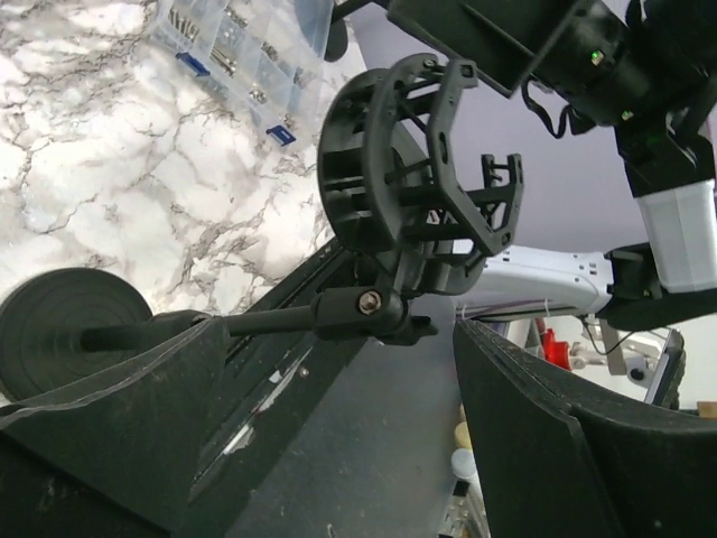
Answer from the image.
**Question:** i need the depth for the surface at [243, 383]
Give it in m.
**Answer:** 0.448 m or so.

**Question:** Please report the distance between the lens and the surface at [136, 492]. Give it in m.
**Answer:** I'd say 0.084 m.

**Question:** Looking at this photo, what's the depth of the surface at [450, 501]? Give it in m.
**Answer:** Close to 0.798 m.

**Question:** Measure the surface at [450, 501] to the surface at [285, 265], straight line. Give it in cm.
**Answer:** My estimate is 56.9 cm.

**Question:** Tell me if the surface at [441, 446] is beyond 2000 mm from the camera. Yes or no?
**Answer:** No

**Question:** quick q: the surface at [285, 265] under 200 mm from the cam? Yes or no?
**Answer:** No

